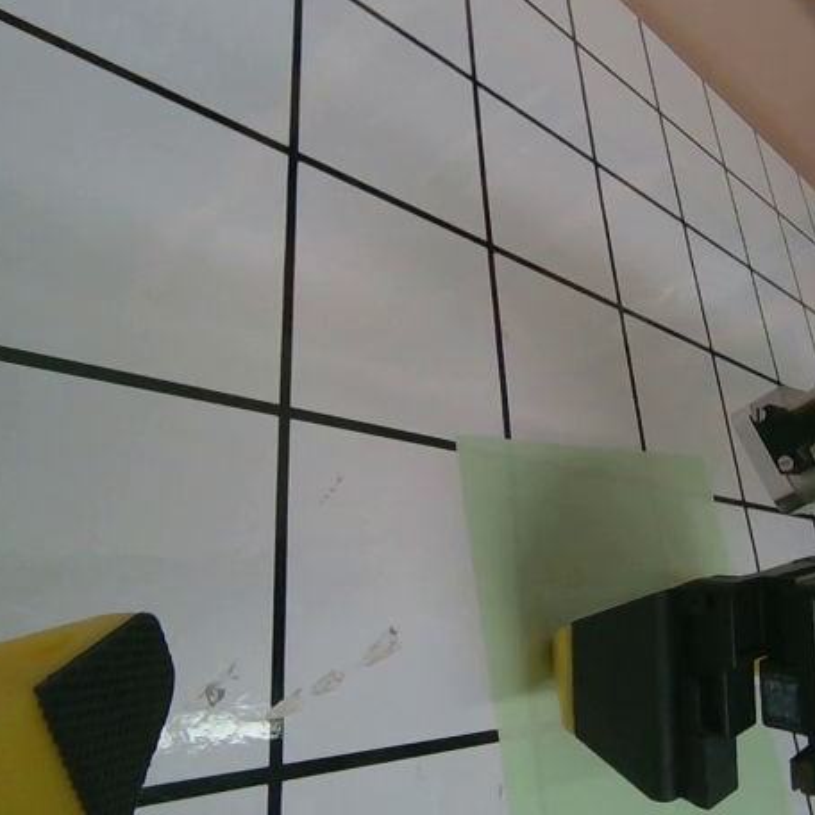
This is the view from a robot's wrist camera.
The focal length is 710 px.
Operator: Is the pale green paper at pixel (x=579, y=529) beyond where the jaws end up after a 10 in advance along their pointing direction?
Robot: no
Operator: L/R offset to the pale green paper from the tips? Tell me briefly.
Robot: Best guess: 1.3 in right.
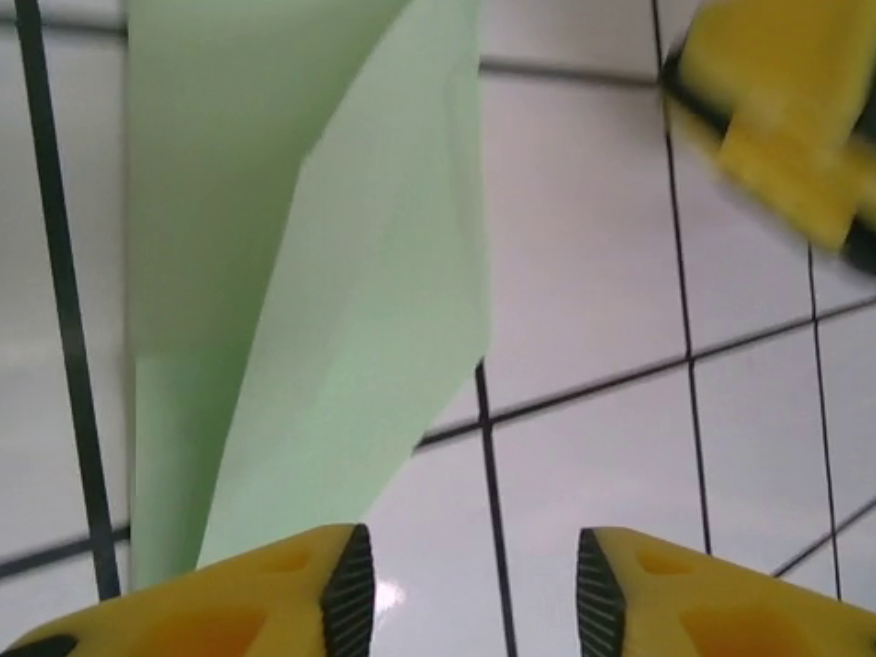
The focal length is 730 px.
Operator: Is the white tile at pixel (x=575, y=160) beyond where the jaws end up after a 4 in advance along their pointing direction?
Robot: yes
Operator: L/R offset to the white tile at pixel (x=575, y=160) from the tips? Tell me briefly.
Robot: Best guess: 1.3 in right.
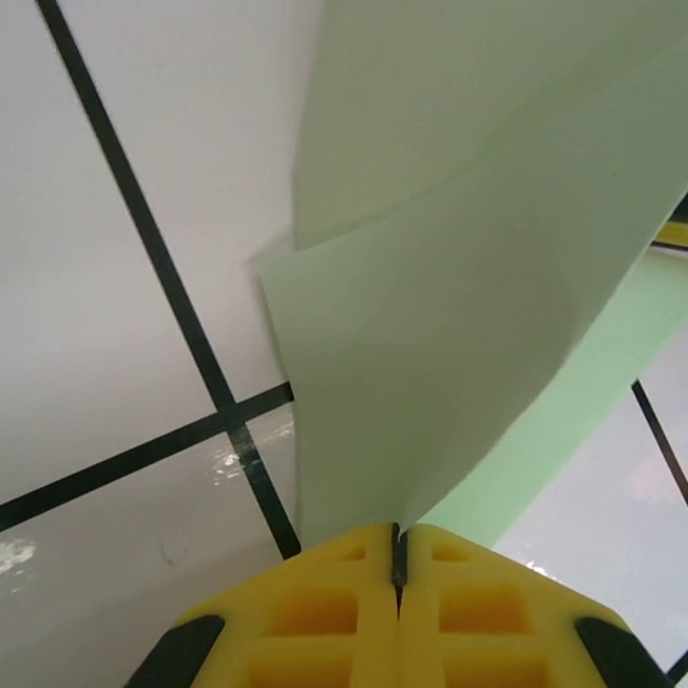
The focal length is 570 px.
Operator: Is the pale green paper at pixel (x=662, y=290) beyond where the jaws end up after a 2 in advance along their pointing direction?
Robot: yes
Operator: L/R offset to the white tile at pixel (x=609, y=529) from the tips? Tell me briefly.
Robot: Best guess: 2.0 in right.
